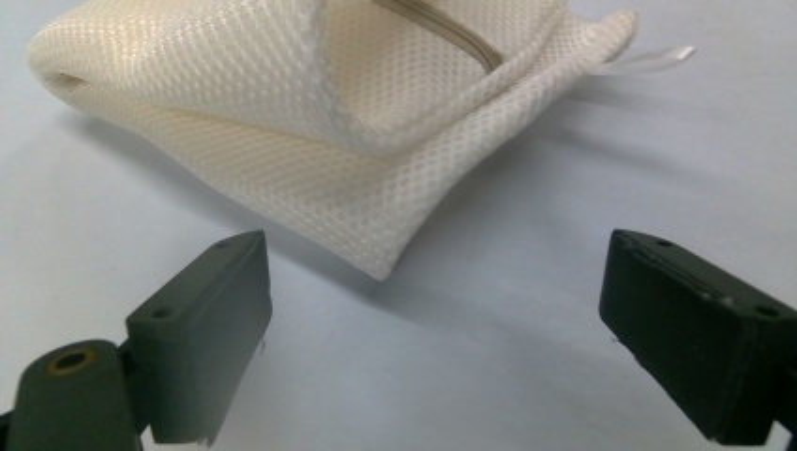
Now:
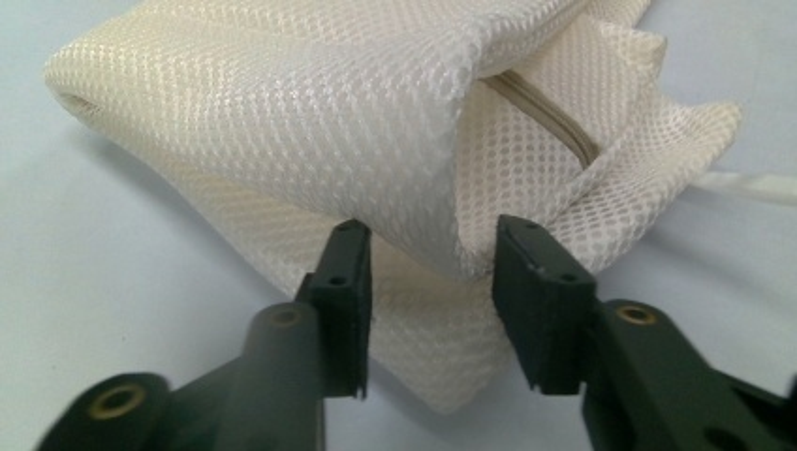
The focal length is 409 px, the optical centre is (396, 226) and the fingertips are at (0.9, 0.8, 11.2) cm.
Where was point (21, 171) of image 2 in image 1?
[17, 152]
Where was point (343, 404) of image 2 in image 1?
[303, 297]
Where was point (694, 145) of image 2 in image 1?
[594, 47]
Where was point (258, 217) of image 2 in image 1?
[216, 145]
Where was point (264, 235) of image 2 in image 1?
[221, 159]
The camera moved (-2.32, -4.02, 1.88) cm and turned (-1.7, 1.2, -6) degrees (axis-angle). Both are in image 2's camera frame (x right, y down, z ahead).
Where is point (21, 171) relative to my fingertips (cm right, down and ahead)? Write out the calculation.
In image 1: (17, 152)
Lens distortion: small
Corrected for the turn = (17, 152) rotated by (1.7, -1.2, 6) degrees = (9, 97)
Parallax in y = 97 − 171 = -74 px
Pixels from centre = 97 − 226 = -129 px
Depth = (focal length × move down − pixels from centre × move ahead) ÷ parallax = (409 × (-4.02) − (-129) × 1.88) ÷ (-74) = (-1644.18 − (-242.52)) ÷ (-74) = -1401.66 ÷ (-74) = 18.9 cm
Right of the camera ≈ -17.5 cm
Down from the camera ≈ -2.6 cm
Offset = (right, down, depth) − fingertips = (-17.5, -2.6, 18.9) − (0.9, 0.8, 11.2) = (-18.4, -3.4, 7.7) cm
Between the fingers? no
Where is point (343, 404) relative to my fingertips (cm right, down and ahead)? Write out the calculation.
In image 1: (303, 297)
Lens distortion: small
Corrected for the turn = (303, 297) rotated by (1.7, -1.2, 6) degrees = (288, 274)
Parallax in y = 274 − 404 = -130 px
Pixels from centre = 274 − 226 = 48 px
Depth = (focal length × move down − pixels from centre × move ahead) ÷ parallax = (409 × (-4.02) − 48 × 1.88) ÷ (-130) = (-1644.18 − 90.24) ÷ (-130) = -1734.42 ÷ (-130) = 13.3 cm
Right of the camera = (x − centre x) × depth ÷ focal length = (343 − 396) × 13.3 ÷ 409 = -1.7 cm
Down from the camera = (y − centre y) × depth ÷ focal length = (404 − 226) × 13.3 ÷ 409 = 5.8 cm
Offset = (right, down, depth) − fingertips = (-1.7, 5.8, 13.3) − (0.9, 0.8, 11.2) = (-2.6, 5.0, 2.1) cm
Between the fingers? no
